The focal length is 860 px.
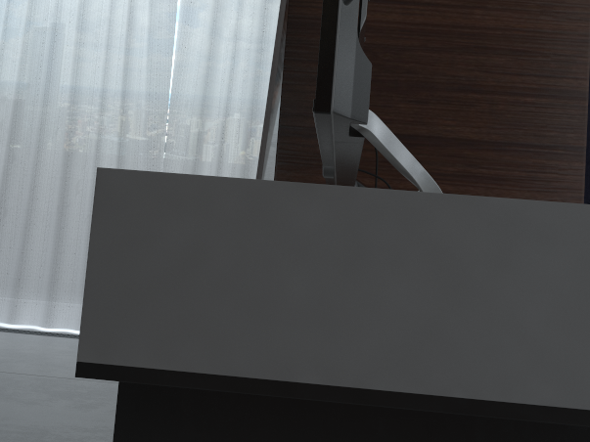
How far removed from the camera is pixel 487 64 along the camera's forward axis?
7.37ft

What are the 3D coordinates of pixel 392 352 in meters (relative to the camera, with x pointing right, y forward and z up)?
(0.09, 0.82, -0.12)

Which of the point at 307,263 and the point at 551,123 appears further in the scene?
the point at 551,123

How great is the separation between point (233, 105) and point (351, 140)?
2.89 meters

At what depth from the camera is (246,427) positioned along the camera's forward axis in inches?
39.2

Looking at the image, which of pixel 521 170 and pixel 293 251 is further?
pixel 521 170

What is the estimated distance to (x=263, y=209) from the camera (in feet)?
2.72

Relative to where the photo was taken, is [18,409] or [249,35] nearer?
[18,409]

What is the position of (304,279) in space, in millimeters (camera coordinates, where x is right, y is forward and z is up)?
(9, 823, -55)

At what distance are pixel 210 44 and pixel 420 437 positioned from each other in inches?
125

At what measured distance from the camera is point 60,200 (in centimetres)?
397

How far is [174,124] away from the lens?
3.98 metres

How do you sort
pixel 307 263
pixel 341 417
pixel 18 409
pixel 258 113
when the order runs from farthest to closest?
1. pixel 258 113
2. pixel 18 409
3. pixel 341 417
4. pixel 307 263

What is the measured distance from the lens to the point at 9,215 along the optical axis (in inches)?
158

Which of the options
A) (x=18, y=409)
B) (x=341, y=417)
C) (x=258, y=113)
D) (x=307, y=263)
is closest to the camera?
(x=307, y=263)

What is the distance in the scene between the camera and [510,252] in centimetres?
82

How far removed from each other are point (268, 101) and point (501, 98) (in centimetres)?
61

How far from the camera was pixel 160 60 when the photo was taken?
4.01 meters

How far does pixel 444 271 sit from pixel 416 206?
7 centimetres

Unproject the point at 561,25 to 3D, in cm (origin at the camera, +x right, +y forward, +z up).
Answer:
(69, 224, 51)

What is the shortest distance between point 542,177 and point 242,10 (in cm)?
216

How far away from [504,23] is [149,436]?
1627 millimetres

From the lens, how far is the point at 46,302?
396 cm
